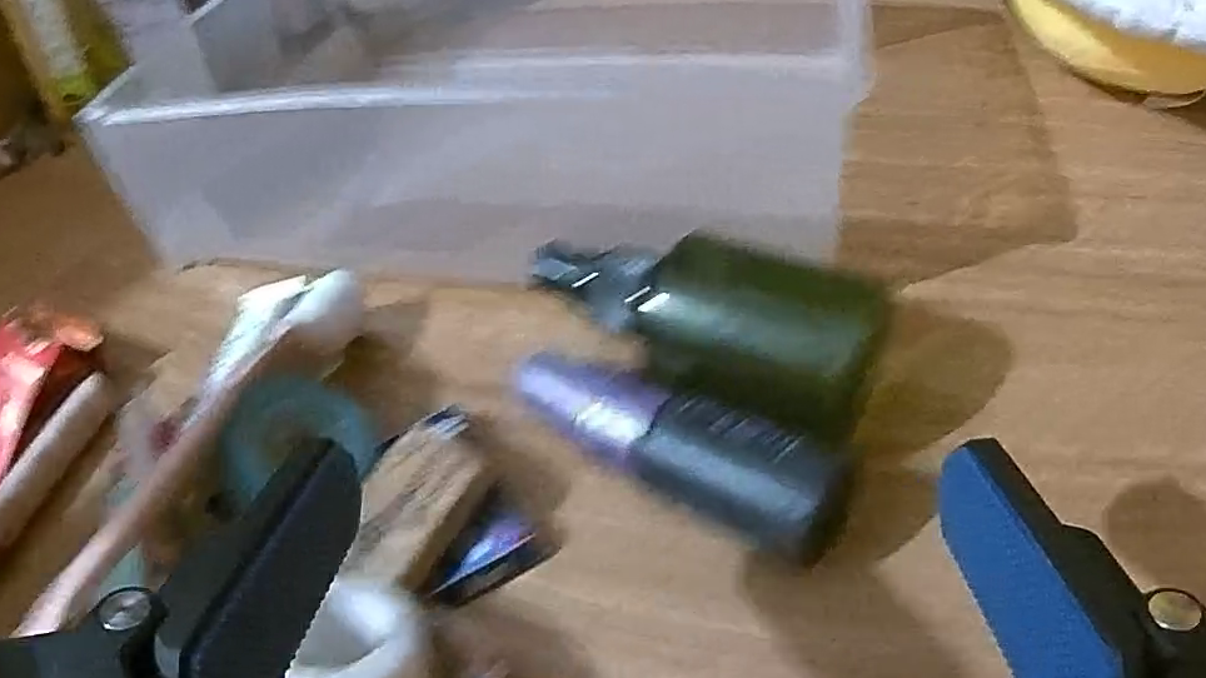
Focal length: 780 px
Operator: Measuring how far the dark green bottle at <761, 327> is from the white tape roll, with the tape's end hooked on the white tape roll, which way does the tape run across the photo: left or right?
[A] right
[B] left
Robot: A
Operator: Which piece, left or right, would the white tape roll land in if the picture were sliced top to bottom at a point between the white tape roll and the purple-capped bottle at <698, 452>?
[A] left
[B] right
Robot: A
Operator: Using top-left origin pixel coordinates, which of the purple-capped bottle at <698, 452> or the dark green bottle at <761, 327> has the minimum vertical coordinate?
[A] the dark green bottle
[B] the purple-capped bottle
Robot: A
